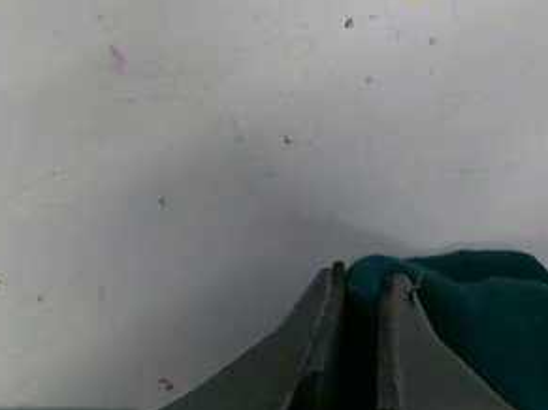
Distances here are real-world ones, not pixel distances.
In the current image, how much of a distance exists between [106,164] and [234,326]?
0.041 m

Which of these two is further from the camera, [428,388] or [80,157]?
[80,157]

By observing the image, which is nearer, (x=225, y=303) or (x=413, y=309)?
(x=413, y=309)

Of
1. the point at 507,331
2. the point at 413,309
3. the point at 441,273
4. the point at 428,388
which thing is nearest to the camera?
the point at 428,388

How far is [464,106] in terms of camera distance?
0.575 feet

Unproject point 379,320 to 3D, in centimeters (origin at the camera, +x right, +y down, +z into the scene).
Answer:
(1.7, 1.9, 11.8)

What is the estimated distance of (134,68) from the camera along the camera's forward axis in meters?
0.151

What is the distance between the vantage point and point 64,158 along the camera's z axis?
146 mm

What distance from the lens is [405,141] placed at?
0.170 metres

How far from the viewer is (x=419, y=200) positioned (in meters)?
0.171

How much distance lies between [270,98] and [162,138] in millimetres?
24

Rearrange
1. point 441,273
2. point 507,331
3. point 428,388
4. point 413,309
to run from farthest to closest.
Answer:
point 441,273 → point 507,331 → point 413,309 → point 428,388

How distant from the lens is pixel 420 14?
0.172 m

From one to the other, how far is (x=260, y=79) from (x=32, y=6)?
0.148ft

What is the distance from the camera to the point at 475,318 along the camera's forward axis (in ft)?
0.475

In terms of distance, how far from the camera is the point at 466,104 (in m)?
0.175

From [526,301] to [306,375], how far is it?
0.074 metres

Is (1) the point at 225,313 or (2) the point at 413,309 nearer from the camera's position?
(2) the point at 413,309

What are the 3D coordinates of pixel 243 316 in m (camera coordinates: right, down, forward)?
(-0.006, 0.023, 0.157)

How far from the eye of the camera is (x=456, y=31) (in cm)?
17.5

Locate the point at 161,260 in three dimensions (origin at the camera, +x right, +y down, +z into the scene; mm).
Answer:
(-22, 11, 152)

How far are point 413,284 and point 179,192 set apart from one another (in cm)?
5.1
